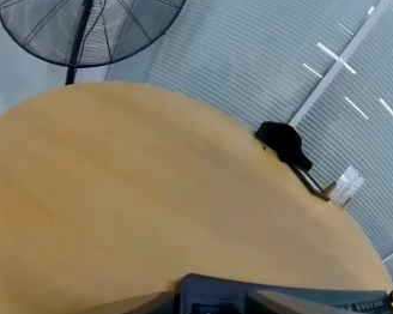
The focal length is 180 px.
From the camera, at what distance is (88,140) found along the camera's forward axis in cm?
19.7

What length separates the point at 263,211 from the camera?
0.794ft

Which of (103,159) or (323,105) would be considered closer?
(103,159)

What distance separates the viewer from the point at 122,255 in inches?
4.17

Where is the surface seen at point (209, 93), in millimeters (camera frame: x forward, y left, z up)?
(923, -59, 323)

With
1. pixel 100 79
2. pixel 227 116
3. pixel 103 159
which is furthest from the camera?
pixel 100 79

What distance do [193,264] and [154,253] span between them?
0.031 meters

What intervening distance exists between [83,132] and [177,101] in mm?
346

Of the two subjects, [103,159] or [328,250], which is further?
[328,250]

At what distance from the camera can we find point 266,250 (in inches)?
6.74

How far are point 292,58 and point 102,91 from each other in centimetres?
78.2

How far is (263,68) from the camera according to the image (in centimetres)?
79.9

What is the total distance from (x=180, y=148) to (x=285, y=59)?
0.763 meters

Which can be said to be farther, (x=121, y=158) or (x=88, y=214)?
(x=121, y=158)

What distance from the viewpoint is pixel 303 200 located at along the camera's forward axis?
37.7cm

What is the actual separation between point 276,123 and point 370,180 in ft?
2.007

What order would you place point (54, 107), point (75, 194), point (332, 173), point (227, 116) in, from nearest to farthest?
point (75, 194) < point (54, 107) < point (227, 116) < point (332, 173)

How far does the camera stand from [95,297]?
0.076 meters

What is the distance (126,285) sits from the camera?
8.9 centimetres

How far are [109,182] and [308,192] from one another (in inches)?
19.84

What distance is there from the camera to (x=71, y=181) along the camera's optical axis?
14.1cm

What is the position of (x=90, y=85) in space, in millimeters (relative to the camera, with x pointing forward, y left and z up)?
(342, 207, 149)

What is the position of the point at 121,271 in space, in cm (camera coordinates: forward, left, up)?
(9.6, 5.0, -7.0)
